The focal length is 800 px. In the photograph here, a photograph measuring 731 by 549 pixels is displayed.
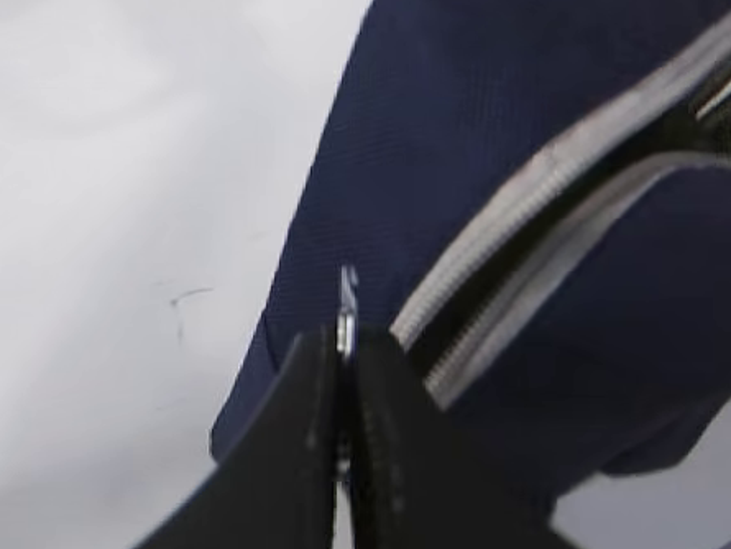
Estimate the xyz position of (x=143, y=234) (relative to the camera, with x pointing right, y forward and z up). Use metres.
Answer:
(-0.126, 0.457, 0.023)

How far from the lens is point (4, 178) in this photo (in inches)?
20.03

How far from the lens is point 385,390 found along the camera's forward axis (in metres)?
0.10

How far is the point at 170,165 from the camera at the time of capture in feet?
1.62

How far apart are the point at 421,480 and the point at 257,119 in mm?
456

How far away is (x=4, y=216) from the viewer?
48.4 cm

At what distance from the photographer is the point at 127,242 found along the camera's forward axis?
455 mm

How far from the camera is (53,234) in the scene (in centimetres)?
46.7

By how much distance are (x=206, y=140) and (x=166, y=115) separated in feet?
0.15

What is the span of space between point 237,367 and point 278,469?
1.020 feet

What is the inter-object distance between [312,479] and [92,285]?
1.256ft

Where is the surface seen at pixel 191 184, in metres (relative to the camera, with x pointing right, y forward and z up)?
(-0.105, 0.481, 0.054)

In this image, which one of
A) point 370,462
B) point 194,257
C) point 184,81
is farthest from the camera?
point 184,81

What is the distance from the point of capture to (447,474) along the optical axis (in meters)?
0.08

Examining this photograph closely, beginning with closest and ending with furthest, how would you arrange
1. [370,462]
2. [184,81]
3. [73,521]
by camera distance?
[370,462]
[73,521]
[184,81]

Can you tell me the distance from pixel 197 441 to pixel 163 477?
21 mm

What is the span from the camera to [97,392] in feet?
1.28

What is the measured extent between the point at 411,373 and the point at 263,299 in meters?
0.32

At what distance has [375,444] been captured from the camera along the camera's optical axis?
0.09 metres

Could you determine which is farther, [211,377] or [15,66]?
[15,66]

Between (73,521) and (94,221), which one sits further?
(94,221)

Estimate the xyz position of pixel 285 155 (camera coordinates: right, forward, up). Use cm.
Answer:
(-4.9, 48.7, 7.3)

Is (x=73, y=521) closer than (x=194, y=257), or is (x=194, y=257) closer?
(x=73, y=521)
